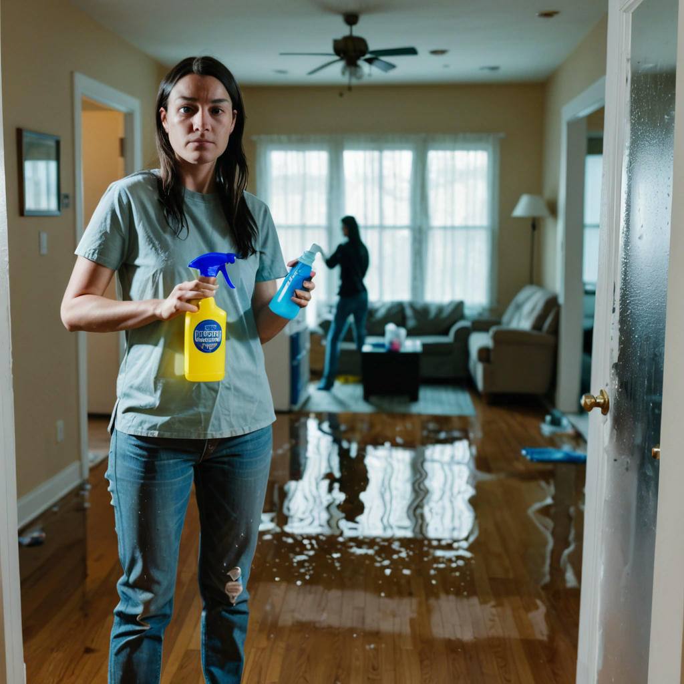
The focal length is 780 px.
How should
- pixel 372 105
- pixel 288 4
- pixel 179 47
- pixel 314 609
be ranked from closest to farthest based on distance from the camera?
pixel 314 609 → pixel 288 4 → pixel 179 47 → pixel 372 105

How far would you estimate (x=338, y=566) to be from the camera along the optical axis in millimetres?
2941

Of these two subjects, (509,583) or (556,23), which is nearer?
(509,583)

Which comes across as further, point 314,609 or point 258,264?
point 314,609

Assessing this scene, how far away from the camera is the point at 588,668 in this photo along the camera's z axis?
1.76m

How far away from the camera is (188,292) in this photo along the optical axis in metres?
1.32

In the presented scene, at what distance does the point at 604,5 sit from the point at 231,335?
396cm

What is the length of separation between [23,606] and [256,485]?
1.48 meters

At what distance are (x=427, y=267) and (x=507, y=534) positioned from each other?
176 inches

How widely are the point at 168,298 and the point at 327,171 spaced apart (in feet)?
20.8

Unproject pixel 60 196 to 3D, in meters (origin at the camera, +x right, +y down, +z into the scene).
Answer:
(-1.41, -0.73, 3.91)

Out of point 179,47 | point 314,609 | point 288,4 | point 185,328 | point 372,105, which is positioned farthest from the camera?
point 372,105

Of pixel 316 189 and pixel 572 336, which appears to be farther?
pixel 316 189

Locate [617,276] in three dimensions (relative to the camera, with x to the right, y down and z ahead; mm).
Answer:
(572, -136, 1621)

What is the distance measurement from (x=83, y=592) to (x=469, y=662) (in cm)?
134

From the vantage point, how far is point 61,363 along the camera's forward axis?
3963 millimetres

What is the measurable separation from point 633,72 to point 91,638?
6.99 feet

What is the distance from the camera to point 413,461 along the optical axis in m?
4.41

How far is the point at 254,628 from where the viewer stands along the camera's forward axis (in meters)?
2.45

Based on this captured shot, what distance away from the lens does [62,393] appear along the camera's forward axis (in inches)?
157

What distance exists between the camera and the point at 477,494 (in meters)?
3.82

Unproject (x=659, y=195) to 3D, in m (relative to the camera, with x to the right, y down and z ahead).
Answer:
(0.59, -0.27, 1.46)

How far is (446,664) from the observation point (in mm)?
2248
